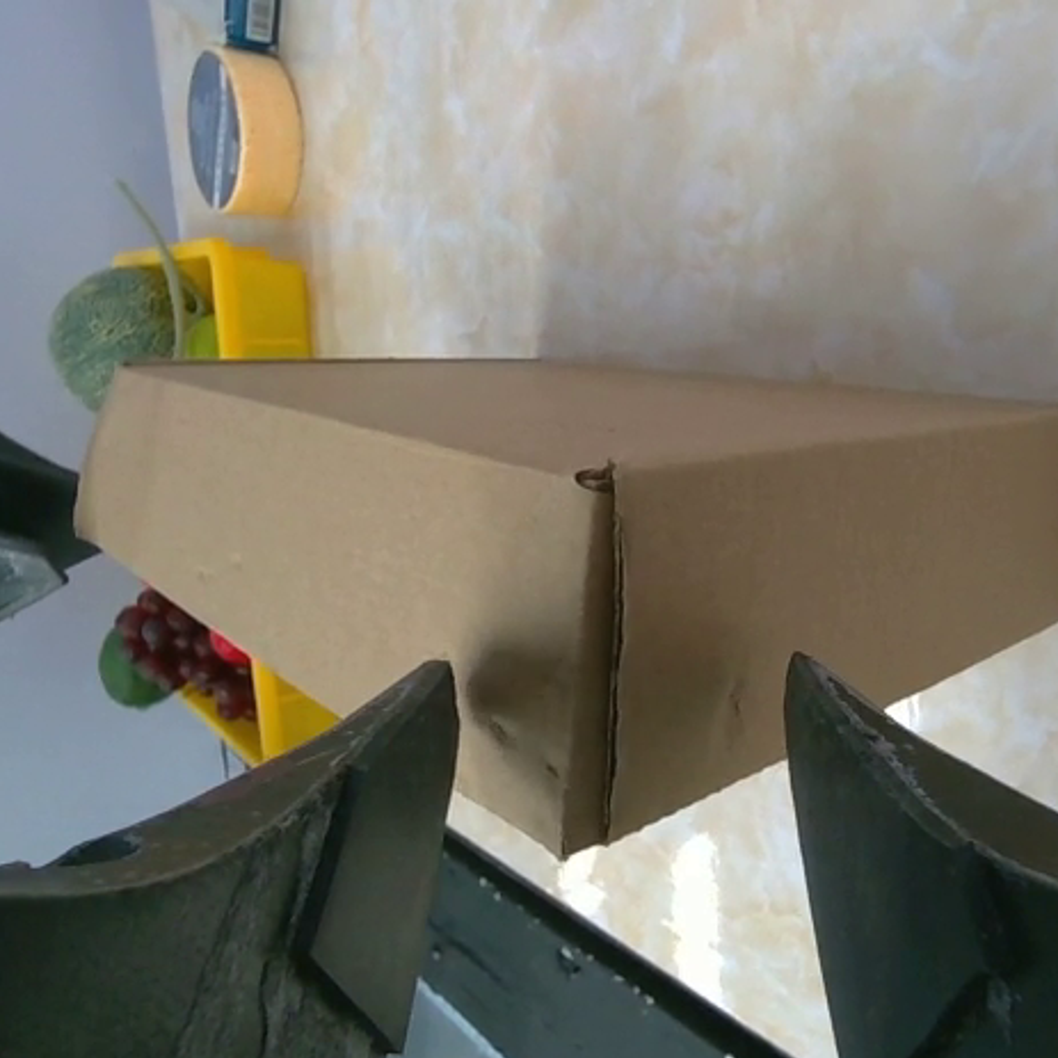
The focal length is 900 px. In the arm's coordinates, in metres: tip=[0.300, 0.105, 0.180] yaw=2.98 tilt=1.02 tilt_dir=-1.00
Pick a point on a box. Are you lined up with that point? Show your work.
Box: at (622, 547)
Where the gripper would land if it went straight down: (621, 677)
Gap right in the picture: about 0.011 m
Gap up in the picture: about 0.025 m
Picture right, in the arm's axes = (cos(yaw), sin(yaw)) = (cos(2.98), sin(2.98)) = (-0.987, 0.161)
Picture up, in the arm's axes = (-sin(yaw), cos(yaw)) = (-0.161, -0.987)
Move = gap right * picture right + gap up * picture up = 0.011 * (-0.987, 0.161) + 0.025 * (-0.161, -0.987) = (-0.015, -0.023) m
New position = tip + move = (0.300, 0.105) + (-0.015, -0.023) = (0.285, 0.082) m
Length of the move = sqrt((-0.015)^2 + (-0.023)^2) = 0.027 m
Lined up (within 0.02 m)? 0.027 >= 0.02, so no
